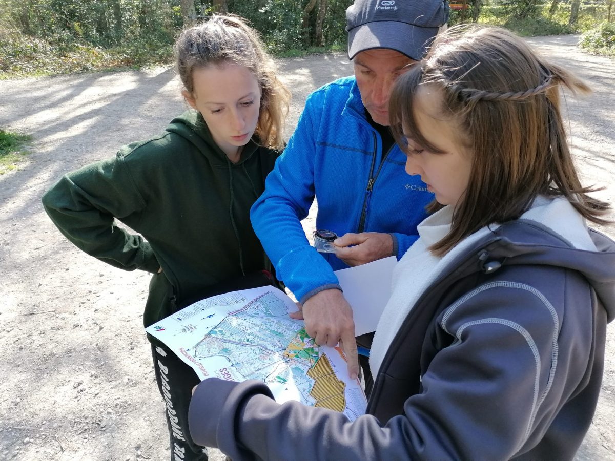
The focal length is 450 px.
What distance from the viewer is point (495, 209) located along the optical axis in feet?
3.26

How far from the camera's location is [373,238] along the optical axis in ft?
4.94

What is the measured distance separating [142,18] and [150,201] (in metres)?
15.5

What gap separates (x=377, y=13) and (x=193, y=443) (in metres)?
1.73

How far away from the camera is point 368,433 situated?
86 centimetres

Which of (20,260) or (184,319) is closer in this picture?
(184,319)

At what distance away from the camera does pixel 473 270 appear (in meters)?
0.92

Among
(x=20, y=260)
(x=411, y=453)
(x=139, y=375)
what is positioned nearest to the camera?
(x=411, y=453)

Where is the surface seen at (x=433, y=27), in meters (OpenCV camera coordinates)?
(0.41, -0.65, 1.45)

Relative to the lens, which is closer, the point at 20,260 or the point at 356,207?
the point at 356,207

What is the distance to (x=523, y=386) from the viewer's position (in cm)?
78

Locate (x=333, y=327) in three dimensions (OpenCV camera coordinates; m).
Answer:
(0.08, 0.29, 1.34)

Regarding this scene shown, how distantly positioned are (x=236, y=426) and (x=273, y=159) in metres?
1.28

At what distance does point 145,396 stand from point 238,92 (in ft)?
5.86

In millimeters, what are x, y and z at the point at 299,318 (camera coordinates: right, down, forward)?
(-26, 289, 1475)

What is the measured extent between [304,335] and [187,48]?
119cm

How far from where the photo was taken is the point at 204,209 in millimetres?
1812

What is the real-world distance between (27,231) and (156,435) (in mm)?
2775

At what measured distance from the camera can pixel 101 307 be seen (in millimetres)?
3252

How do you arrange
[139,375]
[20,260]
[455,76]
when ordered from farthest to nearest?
[20,260]
[139,375]
[455,76]

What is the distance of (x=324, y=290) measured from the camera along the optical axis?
4.58ft

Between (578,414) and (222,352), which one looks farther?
(222,352)

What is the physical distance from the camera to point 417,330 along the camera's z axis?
40.0 inches
